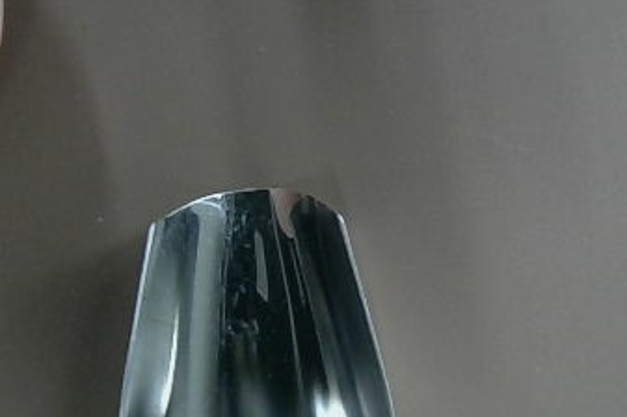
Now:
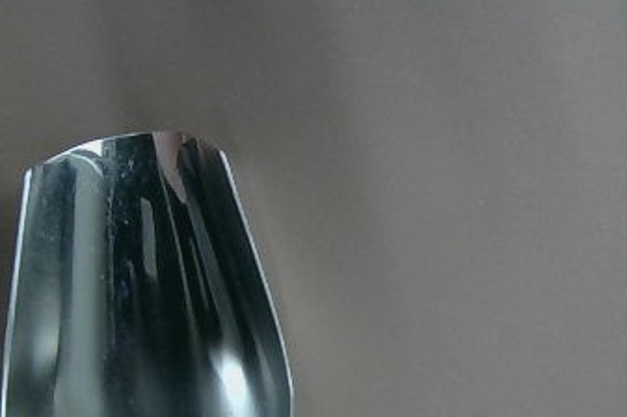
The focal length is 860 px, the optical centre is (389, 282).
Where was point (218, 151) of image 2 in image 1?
[335, 213]
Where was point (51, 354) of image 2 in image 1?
[162, 401]
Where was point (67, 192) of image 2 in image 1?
[184, 244]
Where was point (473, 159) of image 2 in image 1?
[575, 226]
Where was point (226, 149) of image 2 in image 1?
[341, 211]
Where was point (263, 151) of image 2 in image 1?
[370, 210]
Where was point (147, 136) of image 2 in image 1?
[264, 193]
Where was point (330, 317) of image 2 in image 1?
[427, 374]
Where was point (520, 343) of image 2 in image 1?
[613, 409]
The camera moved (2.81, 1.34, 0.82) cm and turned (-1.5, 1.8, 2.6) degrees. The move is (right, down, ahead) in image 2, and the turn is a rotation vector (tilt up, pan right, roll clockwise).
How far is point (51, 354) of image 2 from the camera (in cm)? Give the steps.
In image 1: (162, 401)
Lens distortion: small
With the camera's turn undone = (162, 401) rotated by (1.5, -1.8, -2.6) degrees = (139, 390)
Parallax in x = 139 - 51 = 88 px
Pixels from centre = 139 - 389 = -250 px
Depth = (focal length * move right - pixels from centre * move ahead) / parallax = (860 * 2.81 - (-250) * 0.82) / 88 = (2416.6 - (-205)) / 88 = 2621.6 / 88 = 29.8 cm
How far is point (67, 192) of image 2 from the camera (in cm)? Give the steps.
In image 1: (184, 244)
Lens distortion: small
With the camera's turn undone = (184, 244) rotated by (1.5, -1.8, -2.6) degrees = (153, 231)
Parallax in x = 153 - 67 = 86 px
Pixels from centre = 153 - 389 = -236 px
Depth = (focal length * move right - pixels from centre * move ahead) / parallax = (860 * 2.81 - (-236) * 0.82) / 86 = (2416.6 - (-193.52)) / 86 = 2610.12 / 86 = 30.4 cm
